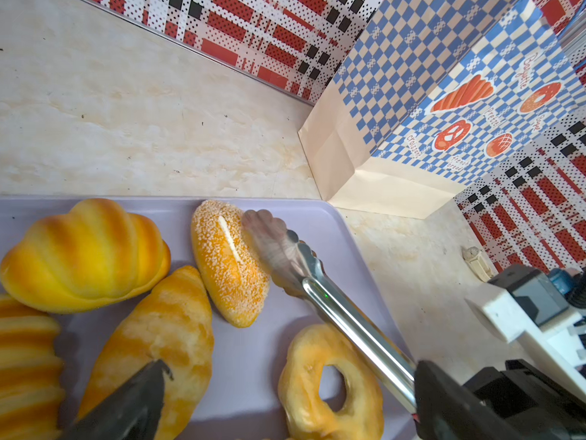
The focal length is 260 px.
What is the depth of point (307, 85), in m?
0.59
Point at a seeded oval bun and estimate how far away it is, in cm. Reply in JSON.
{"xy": [228, 263], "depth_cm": 20.2}
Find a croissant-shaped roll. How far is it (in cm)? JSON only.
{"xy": [161, 340], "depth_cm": 15.7}
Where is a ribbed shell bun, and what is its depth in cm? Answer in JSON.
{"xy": [85, 256], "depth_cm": 15.2}
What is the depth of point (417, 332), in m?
0.35
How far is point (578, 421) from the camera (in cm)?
15.9
